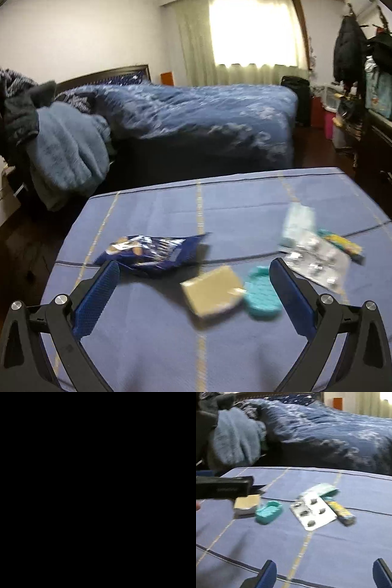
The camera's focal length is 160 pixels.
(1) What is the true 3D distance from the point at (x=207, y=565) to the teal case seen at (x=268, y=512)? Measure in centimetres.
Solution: Approximately 14.7 centimeters
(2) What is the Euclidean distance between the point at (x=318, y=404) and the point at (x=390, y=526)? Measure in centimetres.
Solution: Approximately 258.1 centimeters
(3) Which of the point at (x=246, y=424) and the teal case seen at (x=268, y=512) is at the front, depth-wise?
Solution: The teal case seen at (x=268, y=512)
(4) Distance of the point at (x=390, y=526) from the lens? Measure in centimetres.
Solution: Approximately 23.7 centimeters
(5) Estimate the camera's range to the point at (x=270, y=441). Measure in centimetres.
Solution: Approximately 92.8 centimeters
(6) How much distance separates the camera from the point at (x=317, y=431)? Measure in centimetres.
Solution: Approximately 73.9 centimeters
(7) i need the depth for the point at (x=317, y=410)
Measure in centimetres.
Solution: Approximately 105.7 centimeters
